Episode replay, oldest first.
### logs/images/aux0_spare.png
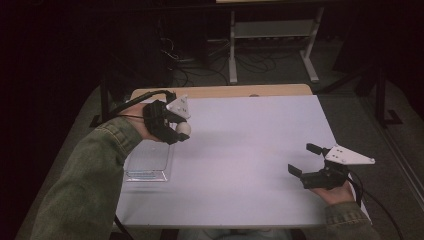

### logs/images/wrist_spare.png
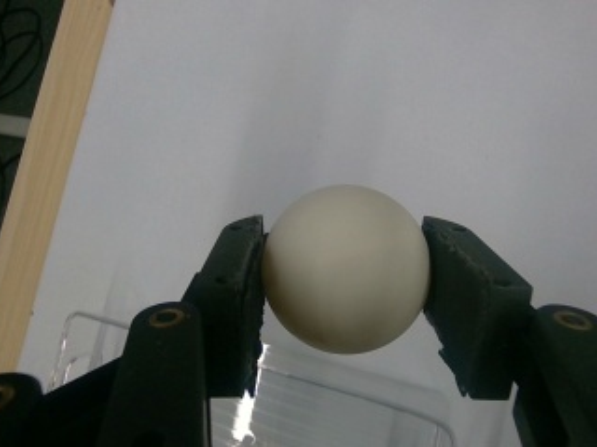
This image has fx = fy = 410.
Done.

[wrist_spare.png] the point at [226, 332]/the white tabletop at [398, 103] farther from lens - The white tabletop at [398, 103]
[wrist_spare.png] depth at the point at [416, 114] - 30.7 centimetres
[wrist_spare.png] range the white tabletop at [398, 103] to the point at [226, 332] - 28.4 centimetres
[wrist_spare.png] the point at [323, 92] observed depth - 33.4 centimetres
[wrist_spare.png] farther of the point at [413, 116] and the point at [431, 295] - The point at [413, 116]
